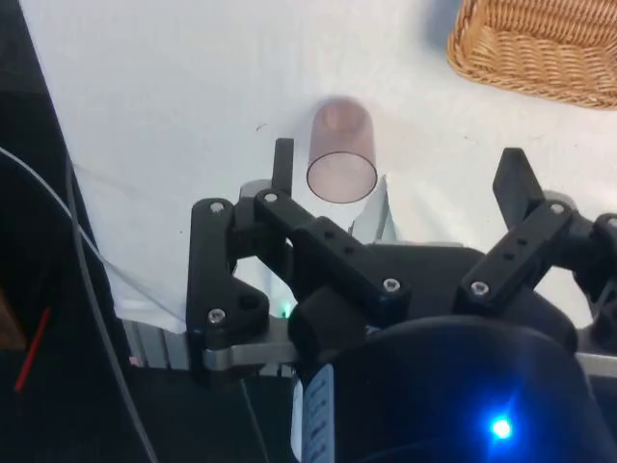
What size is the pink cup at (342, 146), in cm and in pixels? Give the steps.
Physical size ~ 11.5 cm
Edges: (342, 97), (342, 203)
Size in the image = 203 - 97 = 106 px
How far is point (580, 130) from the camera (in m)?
0.634
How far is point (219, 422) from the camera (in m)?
1.034
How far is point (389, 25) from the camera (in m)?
0.550
